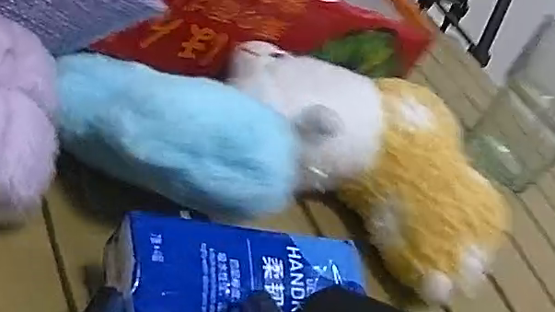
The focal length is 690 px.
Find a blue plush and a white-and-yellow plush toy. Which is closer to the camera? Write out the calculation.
Blue plush: pixel (201, 144), depth ~ 19.5 cm
White-and-yellow plush toy: pixel (379, 144), depth ~ 27.0 cm
Depths: 19.5 < 27.0
Closer to the camera: blue plush
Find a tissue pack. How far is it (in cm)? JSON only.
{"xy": [180, 272], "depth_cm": 16.4}
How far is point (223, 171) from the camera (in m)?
0.199
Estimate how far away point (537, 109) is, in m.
0.413
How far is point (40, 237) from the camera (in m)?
0.197
